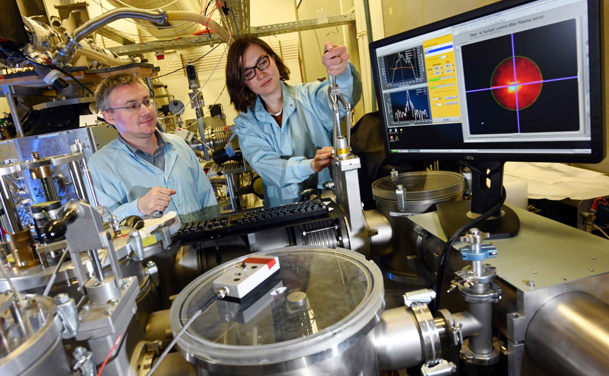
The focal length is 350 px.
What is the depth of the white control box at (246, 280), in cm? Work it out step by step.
Opposite edges: (224, 296), (275, 256)
Real size: about 11.1 cm
Size in pixels = sqrt((275 - 224)^2 + (296 - 256)^2) = 65 px
Depth = focal length * real size / size in pixels = 350 * 11.1 / 65 = 59.8 cm
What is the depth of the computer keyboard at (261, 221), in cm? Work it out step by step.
Opposite edges: (176, 234), (328, 208)
Real size: about 40.2 cm
Size in pixels = sqrt((328 - 176)^2 + (234 - 208)^2) = 154 px
Depth = focal length * real size / size in pixels = 350 * 40.2 / 154 = 91.4 cm
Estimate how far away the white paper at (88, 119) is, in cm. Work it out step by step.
Opposite edges: (79, 121), (97, 119)
Real size: about 9.2 cm
Size in pixels = sqrt((97 - 79)^2 + (121 - 119)^2) = 18 px
Depth = focal length * real size / size in pixels = 350 * 9.2 / 18 = 178.9 cm
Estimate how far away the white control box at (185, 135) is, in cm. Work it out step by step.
Opposite edges: (174, 130), (192, 138)
Real size: about 12.9 cm
Size in pixels = sqrt((192 - 174)^2 + (138 - 130)^2) = 20 px
Depth = focal length * real size / size in pixels = 350 * 12.9 / 20 = 225.8 cm
